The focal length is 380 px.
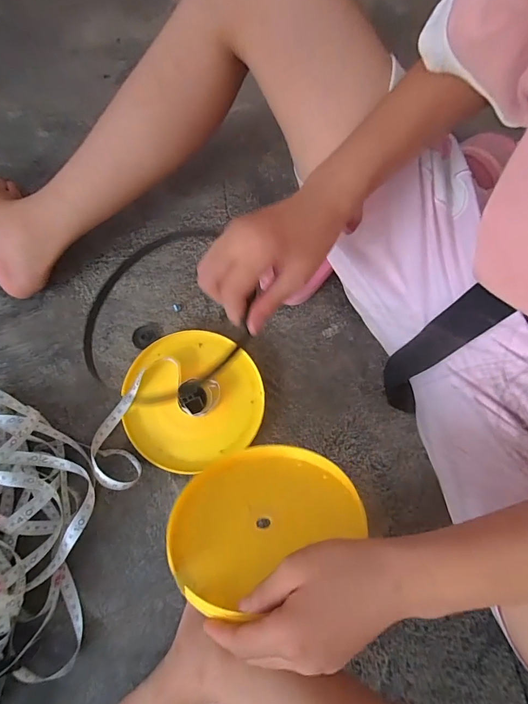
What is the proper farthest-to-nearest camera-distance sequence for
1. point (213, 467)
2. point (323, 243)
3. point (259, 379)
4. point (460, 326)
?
point (259, 379)
point (213, 467)
point (460, 326)
point (323, 243)

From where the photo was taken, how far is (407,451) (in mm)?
408

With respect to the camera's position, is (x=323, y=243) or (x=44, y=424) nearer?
(x=323, y=243)

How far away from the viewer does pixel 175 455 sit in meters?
0.378

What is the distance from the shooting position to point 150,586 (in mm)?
349

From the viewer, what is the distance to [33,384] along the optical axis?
1.299 ft

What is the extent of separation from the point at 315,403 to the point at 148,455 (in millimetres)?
187

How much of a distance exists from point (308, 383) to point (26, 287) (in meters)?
0.328

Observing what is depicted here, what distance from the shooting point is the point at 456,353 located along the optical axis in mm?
308

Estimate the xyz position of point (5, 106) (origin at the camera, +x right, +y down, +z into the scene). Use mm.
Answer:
(-358, -338, 501)

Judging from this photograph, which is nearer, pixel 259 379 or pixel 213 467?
pixel 213 467

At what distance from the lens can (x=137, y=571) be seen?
1.149ft

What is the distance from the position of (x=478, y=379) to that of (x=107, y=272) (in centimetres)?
39.9

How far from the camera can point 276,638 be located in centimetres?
19.1

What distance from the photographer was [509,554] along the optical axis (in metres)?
0.197

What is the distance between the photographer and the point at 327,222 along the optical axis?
253 mm

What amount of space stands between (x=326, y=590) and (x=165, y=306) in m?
0.337

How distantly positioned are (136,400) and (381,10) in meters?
0.652

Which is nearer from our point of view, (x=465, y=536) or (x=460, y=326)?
(x=465, y=536)

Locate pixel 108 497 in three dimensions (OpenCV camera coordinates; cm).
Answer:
(-16.0, 14.9, 36.6)

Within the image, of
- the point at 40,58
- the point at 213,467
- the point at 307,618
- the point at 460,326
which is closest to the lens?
the point at 307,618

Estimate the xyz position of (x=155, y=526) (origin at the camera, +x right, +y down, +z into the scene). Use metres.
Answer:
(-0.111, 0.177, 0.365)

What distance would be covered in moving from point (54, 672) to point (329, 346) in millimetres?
409
